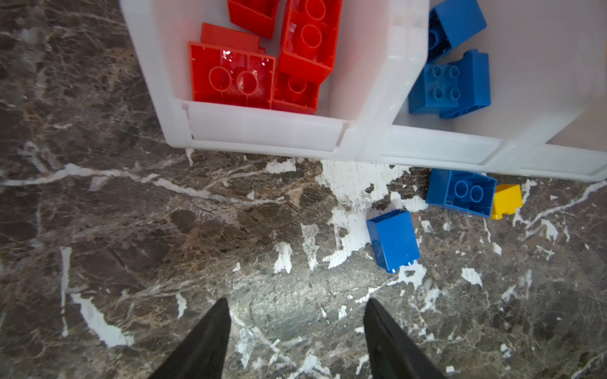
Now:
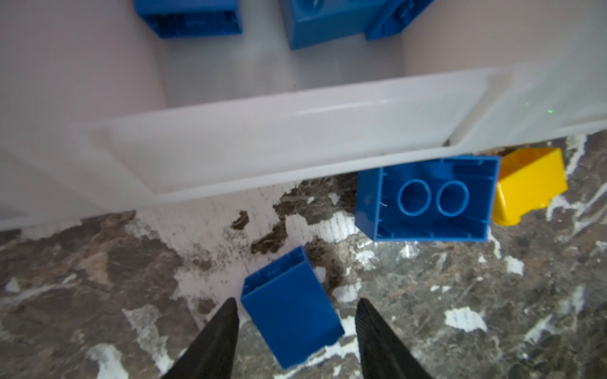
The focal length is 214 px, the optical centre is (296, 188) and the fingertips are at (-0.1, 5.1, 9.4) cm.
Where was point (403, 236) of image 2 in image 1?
[456, 205]
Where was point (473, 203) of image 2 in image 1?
[485, 198]
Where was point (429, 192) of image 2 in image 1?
[467, 188]
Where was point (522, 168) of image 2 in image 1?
[503, 190]
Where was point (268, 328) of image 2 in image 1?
[386, 243]
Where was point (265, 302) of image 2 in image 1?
[387, 228]
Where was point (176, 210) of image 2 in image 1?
[342, 174]
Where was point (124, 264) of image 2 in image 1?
[309, 197]
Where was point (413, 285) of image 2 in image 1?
[447, 247]
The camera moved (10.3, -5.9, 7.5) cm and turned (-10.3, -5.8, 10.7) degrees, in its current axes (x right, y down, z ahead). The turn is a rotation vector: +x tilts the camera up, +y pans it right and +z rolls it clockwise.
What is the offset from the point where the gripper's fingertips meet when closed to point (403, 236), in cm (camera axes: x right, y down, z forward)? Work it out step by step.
Match in image 1: (456, 205)
Lens distortion: small
Corrected for the turn = (456, 205) rotated by (10.3, 5.8, -10.7) degrees = (492, 131)
Parallax in y = 131 - 236 = -105 px
Pixels from centre = 131 - 188 = -57 px
Depth = (focal length * move down - pixels from centre * move ahead) / parallax = (214 * (-5.9) - (-57) * 7.5) / (-105) = (-1262.6 - (-427.5)) / (-105) = -835.1 / (-105) = 8.0 cm
Right of the camera = (x - centre x) * depth / focal length = (403 - 296) * 8.0 / 214 = 4.0 cm
Down from the camera = (y - centre y) * depth / focal length = (236 - 188) * 8.0 / 214 = 1.8 cm
Offset = (right, down, depth) - fingertips = (4.0, 1.8, 8.0) - (-0.1, 5.1, 9.4) = (4.1, -3.3, -1.4) cm
Between the fingers? no
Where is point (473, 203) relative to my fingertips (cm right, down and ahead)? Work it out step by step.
Match in image 1: (485, 198)
Lens distortion: small
Corrected for the turn = (485, 198) rotated by (10.3, 5.8, -10.7) degrees = (527, 116)
Parallax in y = 116 - 203 = -87 px
Pixels from centre = 116 - 188 = -72 px
Depth = (focal length * move down - pixels from centre * move ahead) / parallax = (214 * (-5.9) - (-72) * 7.5) / (-87) = (-1262.6 - (-540)) / (-87) = -722.6 / (-87) = 8.3 cm
Right of the camera = (x - centre x) * depth / focal length = (473 - 296) * 8.3 / 214 = 6.9 cm
Down from the camera = (y - centre y) * depth / focal length = (203 - 188) * 8.3 / 214 = 0.6 cm
Offset = (right, down, depth) - fingertips = (6.9, 0.6, 8.3) - (-0.1, 5.1, 9.4) = (7.0, -4.5, -1.1) cm
Between the fingers? no
